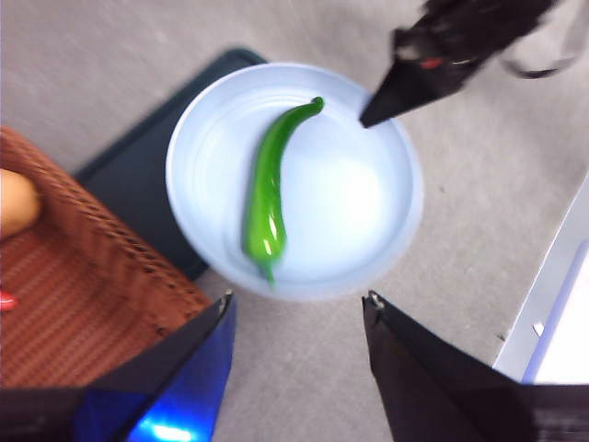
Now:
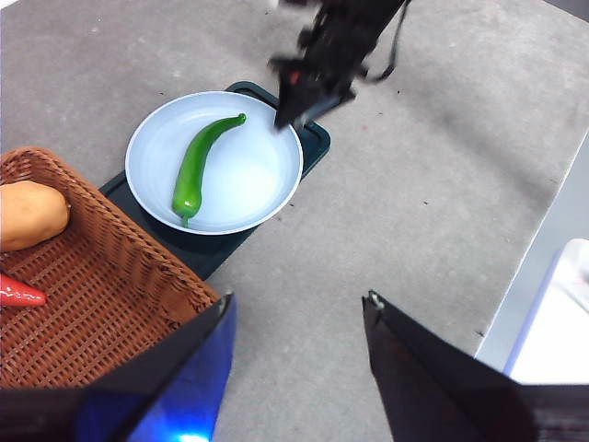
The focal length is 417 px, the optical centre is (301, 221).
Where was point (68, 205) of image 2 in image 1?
[38, 194]
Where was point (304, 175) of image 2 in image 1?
hidden
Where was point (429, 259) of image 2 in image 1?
[445, 253]
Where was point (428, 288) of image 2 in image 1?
[444, 287]
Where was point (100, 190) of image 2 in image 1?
[75, 175]
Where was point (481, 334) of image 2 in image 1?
[502, 338]
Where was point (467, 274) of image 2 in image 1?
[487, 271]
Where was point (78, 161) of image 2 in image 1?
[50, 140]
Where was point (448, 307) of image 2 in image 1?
[466, 307]
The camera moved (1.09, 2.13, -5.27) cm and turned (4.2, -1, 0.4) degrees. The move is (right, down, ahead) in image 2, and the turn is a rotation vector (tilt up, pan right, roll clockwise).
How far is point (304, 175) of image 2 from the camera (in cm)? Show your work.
Same point in image 1: hidden, so can't triangulate
Estimated depth ≈ 52.2 cm
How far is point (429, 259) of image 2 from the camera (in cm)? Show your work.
Same point in image 1: (445, 253)
Lens distortion: small
Corrected for the turn = (445, 253) rotated by (-4.2, 1, -0.4) degrees = (455, 283)
Shift in x = 455 - 429 = 26 px
Pixels from centre = 455 - 301 = 154 px
Depth = (focal length × move right - pixels from centre × move ahead) / shift = (417 × 1.09 - 154 × (-5.27)) / 26 = (454.53 - (-811.58)) / 26 = 1266.11 / 26 = 48.7 cm
